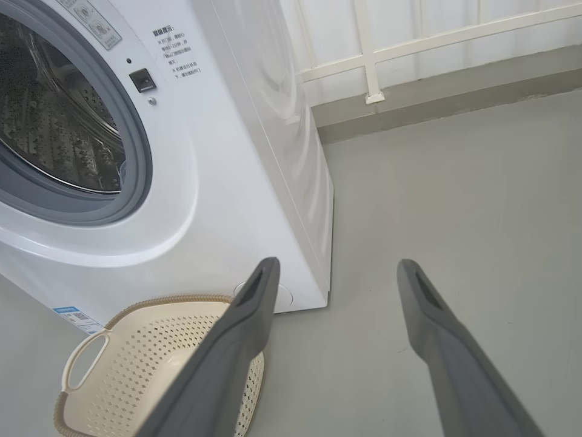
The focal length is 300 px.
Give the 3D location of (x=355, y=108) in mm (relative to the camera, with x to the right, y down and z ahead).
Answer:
(240, -405, 1098)

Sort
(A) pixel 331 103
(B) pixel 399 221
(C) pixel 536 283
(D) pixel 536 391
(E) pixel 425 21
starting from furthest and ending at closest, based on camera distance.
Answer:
(A) pixel 331 103, (E) pixel 425 21, (B) pixel 399 221, (C) pixel 536 283, (D) pixel 536 391

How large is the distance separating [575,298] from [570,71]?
2.734 ft

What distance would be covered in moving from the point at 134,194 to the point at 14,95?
0.294 m

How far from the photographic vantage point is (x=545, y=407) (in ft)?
1.085

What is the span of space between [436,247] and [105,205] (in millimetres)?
581

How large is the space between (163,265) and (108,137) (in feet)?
0.847

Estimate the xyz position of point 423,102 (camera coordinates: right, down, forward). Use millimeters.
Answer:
(446, -392, 970)

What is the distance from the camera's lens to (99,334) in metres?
0.546

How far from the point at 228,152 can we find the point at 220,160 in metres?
0.016

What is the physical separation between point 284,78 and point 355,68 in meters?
0.714

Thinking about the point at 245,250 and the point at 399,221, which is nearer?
the point at 245,250

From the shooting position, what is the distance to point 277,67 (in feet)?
1.575

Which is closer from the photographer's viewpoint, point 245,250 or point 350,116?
point 245,250

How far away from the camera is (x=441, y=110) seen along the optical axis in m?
0.967

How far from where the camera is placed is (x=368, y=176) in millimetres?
865

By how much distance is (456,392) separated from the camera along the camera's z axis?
0.061 meters

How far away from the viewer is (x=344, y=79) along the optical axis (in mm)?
1128

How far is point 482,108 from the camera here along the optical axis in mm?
935

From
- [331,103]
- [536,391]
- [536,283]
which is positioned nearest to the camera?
[536,391]

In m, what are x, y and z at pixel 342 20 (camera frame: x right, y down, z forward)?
(0.171, -0.662, 0.988)

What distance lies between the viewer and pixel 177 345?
60.8cm

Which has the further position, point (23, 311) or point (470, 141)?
point (23, 311)
